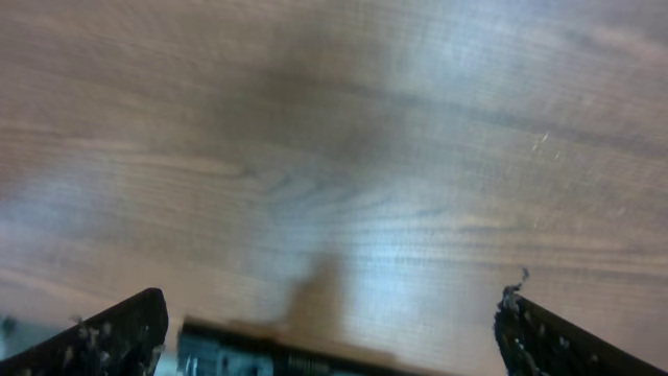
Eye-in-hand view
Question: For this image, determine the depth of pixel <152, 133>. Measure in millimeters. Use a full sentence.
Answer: Relative to the camera, pixel <152, 133> sits at a depth of 308 millimeters.

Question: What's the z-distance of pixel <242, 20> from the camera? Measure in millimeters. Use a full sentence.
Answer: Along the camera's viewing axis, pixel <242, 20> is 265 millimeters out.

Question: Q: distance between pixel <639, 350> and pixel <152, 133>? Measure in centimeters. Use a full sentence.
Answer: Pixel <639, 350> and pixel <152, 133> are 52.0 centimeters apart.

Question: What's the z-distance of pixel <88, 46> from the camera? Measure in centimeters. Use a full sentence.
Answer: Pixel <88, 46> lies at roughly 28.5 centimeters from the camera.

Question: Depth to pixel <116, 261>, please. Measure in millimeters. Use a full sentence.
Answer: The estimated depth of pixel <116, 261> from the camera is 370 millimeters.

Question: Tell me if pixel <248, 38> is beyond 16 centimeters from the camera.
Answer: Yep.

